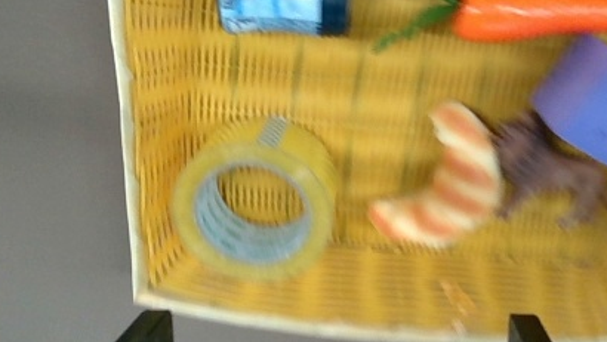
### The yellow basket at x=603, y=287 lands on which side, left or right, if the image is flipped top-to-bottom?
right

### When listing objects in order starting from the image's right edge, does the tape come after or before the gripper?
after

